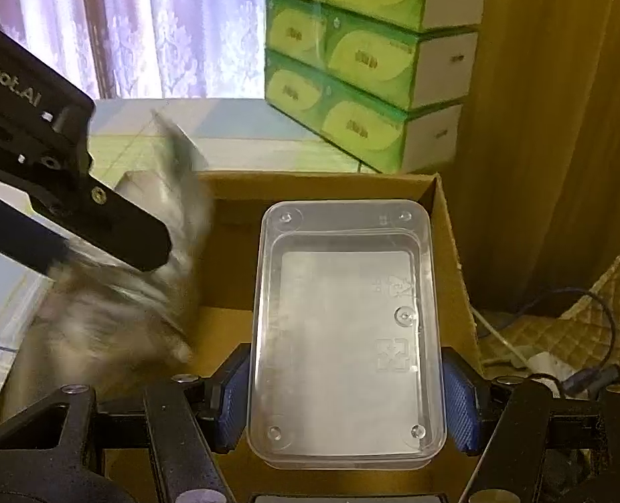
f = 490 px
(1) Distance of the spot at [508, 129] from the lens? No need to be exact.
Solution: I'd estimate 68 cm.
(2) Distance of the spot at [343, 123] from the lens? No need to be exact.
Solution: I'd estimate 55 cm.
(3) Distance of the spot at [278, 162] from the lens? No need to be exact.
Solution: I'd estimate 56 cm.
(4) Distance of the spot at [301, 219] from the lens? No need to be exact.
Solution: I'd estimate 15 cm.
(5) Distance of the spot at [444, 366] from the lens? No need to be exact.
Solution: I'd estimate 12 cm.
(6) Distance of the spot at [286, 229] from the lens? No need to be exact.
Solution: I'd estimate 15 cm.
